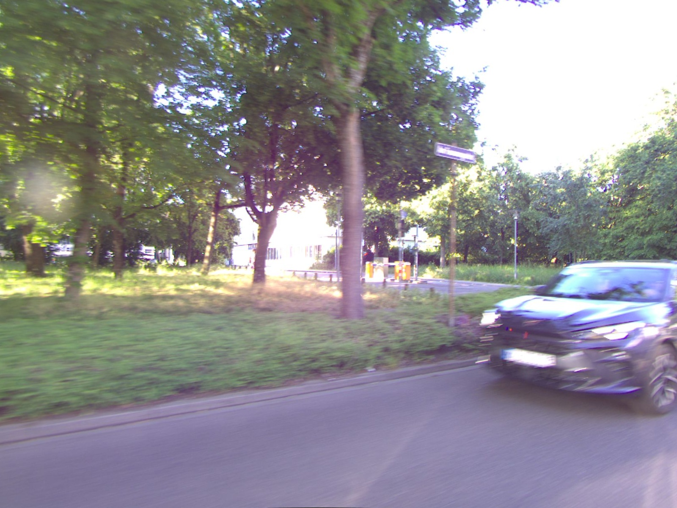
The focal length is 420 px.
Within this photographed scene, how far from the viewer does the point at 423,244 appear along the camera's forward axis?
49.9 meters

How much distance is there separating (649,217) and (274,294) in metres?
28.4

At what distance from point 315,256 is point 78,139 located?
4209 centimetres

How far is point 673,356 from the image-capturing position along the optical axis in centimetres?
474

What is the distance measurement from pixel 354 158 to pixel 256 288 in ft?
25.4

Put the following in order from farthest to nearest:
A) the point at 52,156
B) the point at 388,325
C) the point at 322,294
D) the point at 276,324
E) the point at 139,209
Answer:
the point at 139,209 > the point at 322,294 > the point at 52,156 > the point at 388,325 > the point at 276,324

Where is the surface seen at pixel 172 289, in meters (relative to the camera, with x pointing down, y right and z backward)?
(1.07, -5.26, -12.90)

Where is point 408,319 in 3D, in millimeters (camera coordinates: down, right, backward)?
(1042, 1141, -6896)

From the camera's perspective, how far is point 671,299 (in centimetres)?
490

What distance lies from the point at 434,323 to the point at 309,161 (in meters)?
7.73

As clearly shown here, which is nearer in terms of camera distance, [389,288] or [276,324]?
[276,324]

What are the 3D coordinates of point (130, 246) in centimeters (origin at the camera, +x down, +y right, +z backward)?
(-69, -1945, -3820)

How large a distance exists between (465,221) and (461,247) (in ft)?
49.6

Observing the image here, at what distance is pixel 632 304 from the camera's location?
4797 mm

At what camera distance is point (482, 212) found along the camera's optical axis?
111 feet

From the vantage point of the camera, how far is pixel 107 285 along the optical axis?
13.4 metres

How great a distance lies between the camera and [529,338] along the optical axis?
17.1ft

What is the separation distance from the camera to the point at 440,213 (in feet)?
109

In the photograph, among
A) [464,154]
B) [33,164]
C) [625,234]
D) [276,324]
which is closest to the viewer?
[276,324]

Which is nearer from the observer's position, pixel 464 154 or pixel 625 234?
pixel 464 154

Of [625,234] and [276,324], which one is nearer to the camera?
[276,324]

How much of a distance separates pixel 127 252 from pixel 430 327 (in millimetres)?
36250

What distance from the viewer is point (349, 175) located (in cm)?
698
